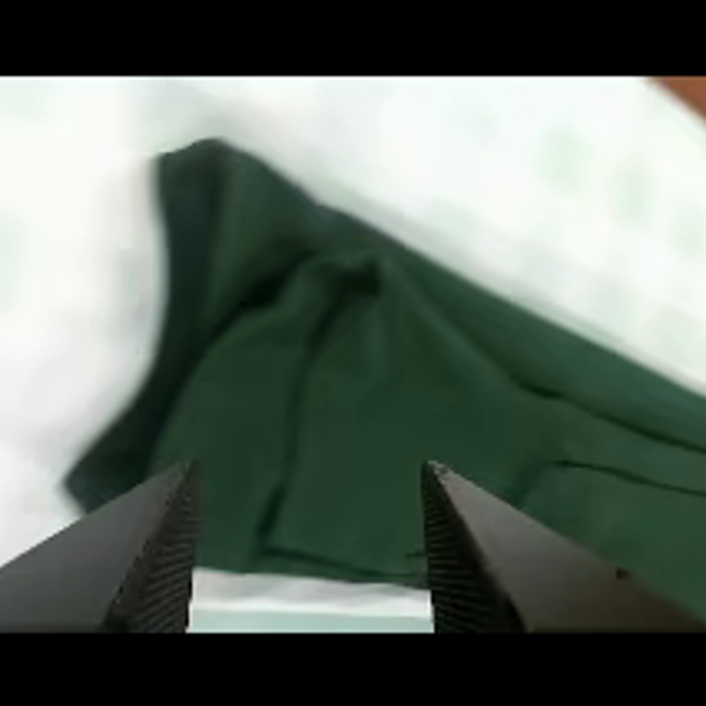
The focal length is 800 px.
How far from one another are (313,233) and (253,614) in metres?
0.19

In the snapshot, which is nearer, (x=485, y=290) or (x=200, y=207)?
(x=200, y=207)

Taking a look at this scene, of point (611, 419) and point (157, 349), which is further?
point (611, 419)

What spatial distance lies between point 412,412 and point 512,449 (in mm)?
85

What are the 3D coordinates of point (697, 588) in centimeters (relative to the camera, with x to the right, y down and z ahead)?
(26.4, 18.1, 61.7)

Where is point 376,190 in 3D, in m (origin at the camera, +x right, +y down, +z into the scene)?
(0.012, -0.083, 0.409)

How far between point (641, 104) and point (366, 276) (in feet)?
0.81

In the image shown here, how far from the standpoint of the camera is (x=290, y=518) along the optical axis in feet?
1.30

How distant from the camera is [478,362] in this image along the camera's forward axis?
46.3 cm

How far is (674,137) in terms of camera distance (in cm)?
54.7

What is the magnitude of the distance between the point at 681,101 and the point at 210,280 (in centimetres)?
36.9

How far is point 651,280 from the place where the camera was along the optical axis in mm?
550

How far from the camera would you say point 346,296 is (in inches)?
15.64

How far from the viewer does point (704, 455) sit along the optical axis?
60.8 cm

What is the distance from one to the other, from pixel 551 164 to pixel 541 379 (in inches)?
5.13

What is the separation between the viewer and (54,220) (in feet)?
1.04

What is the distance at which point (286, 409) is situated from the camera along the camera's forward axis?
38.8 centimetres

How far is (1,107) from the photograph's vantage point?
0.30m

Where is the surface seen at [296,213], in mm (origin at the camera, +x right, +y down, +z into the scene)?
(-27, -66, 375)

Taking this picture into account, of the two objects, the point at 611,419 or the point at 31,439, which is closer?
the point at 31,439

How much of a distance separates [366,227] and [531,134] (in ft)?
0.43
